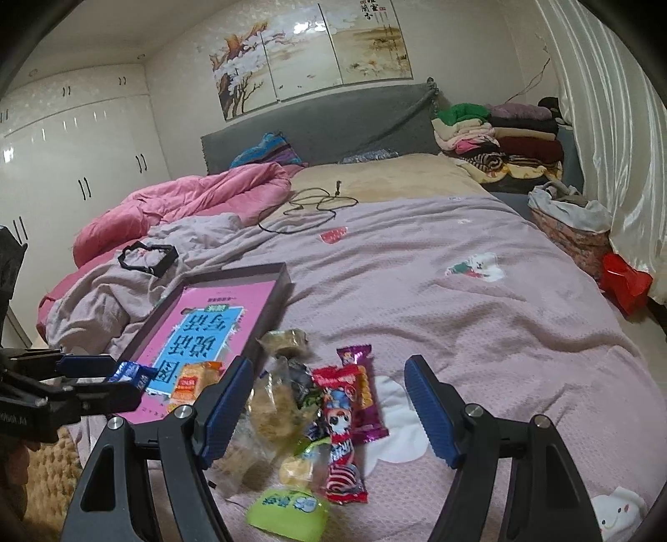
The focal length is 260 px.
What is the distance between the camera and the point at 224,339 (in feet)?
1.042

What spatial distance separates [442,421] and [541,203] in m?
1.484

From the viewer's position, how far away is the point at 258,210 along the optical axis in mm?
834

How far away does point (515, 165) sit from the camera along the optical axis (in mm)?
1111

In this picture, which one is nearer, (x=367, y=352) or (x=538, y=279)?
(x=367, y=352)

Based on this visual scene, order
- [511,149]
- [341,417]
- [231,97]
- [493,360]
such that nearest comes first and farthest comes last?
1. [341,417]
2. [493,360]
3. [511,149]
4. [231,97]

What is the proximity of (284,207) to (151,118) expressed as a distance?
2827 mm

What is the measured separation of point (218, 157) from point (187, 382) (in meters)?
2.488

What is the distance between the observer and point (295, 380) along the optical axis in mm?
218

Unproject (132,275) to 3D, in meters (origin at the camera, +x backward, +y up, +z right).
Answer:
(-0.430, 0.034, -0.426)

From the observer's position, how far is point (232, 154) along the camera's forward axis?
202.6 centimetres

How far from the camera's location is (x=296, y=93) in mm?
1786

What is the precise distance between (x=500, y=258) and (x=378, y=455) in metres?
0.330

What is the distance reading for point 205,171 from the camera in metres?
2.333

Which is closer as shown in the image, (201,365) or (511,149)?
(201,365)

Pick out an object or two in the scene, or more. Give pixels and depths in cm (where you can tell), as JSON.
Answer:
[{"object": "grey headboard", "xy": [334, 129], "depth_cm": 177.0}, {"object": "bed", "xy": [479, 300], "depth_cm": 24.9}, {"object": "curtain", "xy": [616, 145]}]

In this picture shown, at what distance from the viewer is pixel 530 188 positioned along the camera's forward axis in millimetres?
1104

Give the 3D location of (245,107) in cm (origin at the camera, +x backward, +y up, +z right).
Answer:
(-191.1, 178.3, -82.4)
